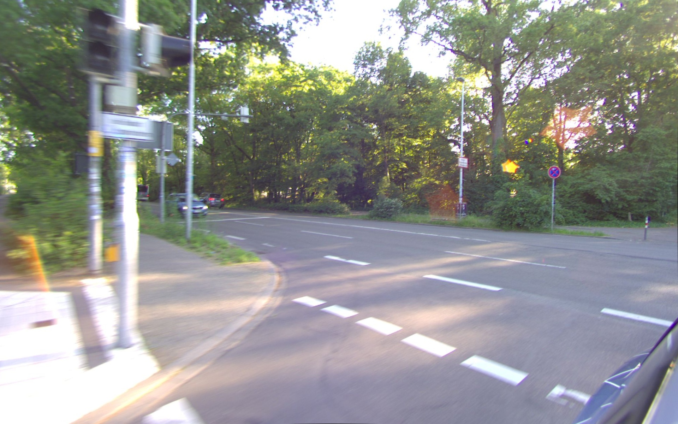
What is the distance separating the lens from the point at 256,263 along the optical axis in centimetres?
765

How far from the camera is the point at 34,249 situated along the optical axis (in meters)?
6.08

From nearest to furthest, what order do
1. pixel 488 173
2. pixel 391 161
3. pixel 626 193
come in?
1. pixel 626 193
2. pixel 488 173
3. pixel 391 161

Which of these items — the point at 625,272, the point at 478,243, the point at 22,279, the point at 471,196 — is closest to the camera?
the point at 22,279

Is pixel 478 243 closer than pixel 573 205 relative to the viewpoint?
Yes

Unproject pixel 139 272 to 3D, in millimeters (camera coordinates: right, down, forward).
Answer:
(-3499, 1110, 6296)

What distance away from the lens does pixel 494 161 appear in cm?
2615

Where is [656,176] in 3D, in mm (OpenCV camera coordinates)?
(21073, -2000, 22924)

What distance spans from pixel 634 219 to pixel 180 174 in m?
53.7

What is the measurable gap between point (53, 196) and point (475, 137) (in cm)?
3247

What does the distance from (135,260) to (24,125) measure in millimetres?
17598

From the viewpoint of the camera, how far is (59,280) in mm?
5519

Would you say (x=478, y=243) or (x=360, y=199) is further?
(x=360, y=199)

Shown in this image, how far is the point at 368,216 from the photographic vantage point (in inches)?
1006

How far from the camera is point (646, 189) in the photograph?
72.1 feet

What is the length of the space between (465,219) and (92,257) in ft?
61.3

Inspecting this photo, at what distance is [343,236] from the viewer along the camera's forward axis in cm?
1295

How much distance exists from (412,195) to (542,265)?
86.6 feet

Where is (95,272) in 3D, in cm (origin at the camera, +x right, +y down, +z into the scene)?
(-402, 104, 589)

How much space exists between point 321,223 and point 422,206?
16528 millimetres

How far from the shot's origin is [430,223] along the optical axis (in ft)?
71.2

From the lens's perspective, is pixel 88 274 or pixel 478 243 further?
pixel 478 243

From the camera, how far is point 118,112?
130 inches
